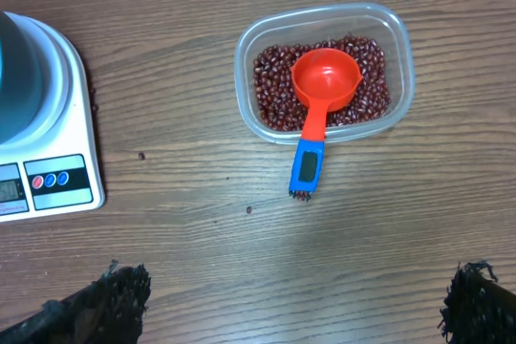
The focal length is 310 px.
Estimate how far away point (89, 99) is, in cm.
35.7
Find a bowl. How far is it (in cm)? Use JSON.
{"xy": [309, 25], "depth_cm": 28.9}
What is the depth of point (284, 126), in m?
0.31
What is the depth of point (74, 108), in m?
0.33
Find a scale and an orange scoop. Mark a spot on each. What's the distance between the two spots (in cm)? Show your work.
Scale: at (50, 184), depth ≈ 34.0 cm
Orange scoop: at (326, 73), depth ≈ 31.4 cm
Difference in the image plane ≈ 32.4 cm
Depth difference = 34.0 - 31.4 = 2.6 cm
Total distance = √(difference in the image plane² + depth difference²) = √(32.4² + 2.6²) = 32.5 cm
